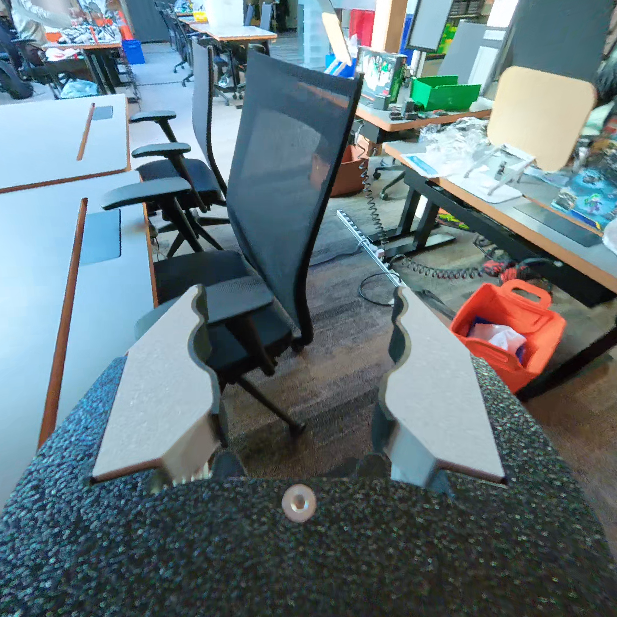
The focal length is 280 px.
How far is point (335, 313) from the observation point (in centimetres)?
153.7

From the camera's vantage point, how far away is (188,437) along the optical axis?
0.064m

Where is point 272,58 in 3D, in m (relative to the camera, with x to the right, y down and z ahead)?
(-0.080, -0.539, 0.605)

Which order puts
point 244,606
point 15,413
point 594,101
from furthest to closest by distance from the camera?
point 594,101, point 15,413, point 244,606

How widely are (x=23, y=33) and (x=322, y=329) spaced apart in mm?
4864

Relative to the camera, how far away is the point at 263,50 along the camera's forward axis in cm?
364.5

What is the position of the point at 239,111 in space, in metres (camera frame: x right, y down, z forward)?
(-1.000, -2.826, 3.994)

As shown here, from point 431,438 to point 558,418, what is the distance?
1.560 meters

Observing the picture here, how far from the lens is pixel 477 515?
0.052 metres

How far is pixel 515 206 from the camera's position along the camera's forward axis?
99.4 cm

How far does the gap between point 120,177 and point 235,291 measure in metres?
0.828

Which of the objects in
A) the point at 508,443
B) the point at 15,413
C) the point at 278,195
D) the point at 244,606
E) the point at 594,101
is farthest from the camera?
the point at 594,101

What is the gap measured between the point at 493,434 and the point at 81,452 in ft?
0.311

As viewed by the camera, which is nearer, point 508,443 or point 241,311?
point 508,443

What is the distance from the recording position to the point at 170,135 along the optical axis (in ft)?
5.388

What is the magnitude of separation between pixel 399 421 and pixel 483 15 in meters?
7.216

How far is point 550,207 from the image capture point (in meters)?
0.988

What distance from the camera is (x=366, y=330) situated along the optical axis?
1.460 metres

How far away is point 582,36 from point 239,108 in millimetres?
4366

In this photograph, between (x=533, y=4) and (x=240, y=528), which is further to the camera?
(x=533, y=4)

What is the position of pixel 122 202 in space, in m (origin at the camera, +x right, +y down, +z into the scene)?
(-0.510, -0.289, 0.744)

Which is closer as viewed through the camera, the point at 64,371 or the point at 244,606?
the point at 244,606

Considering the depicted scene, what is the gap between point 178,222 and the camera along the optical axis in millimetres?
886
